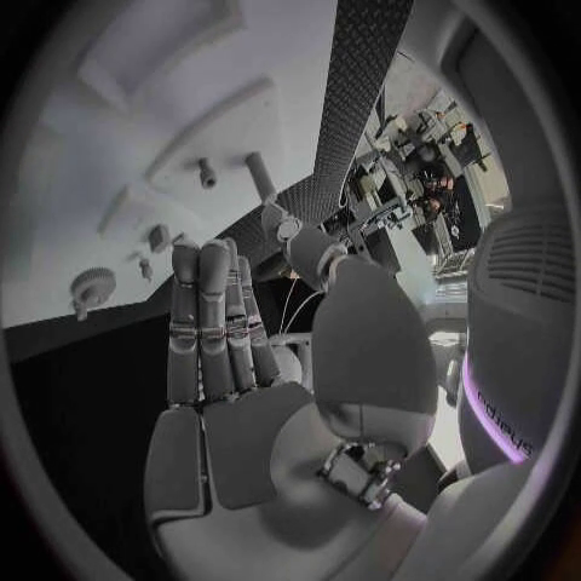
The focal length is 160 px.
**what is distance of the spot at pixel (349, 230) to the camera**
Around 1.042 m.

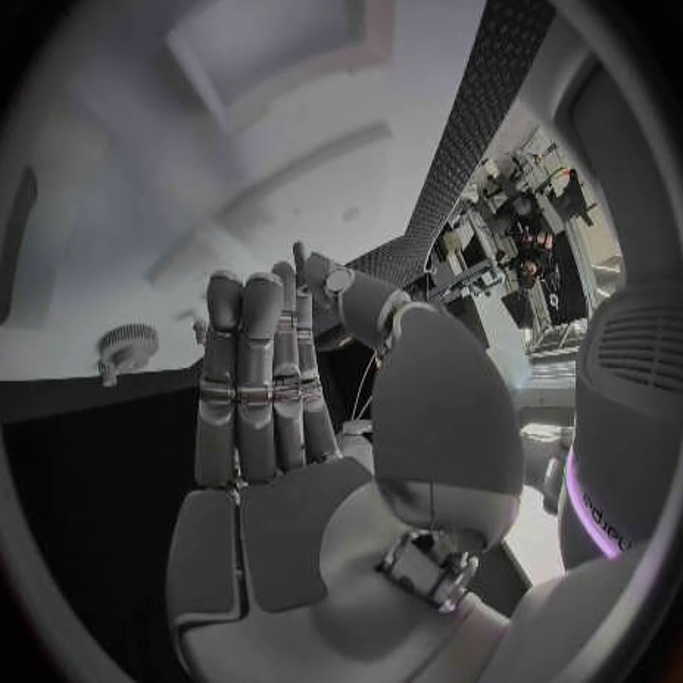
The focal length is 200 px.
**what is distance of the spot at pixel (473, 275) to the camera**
Around 1.052 m.

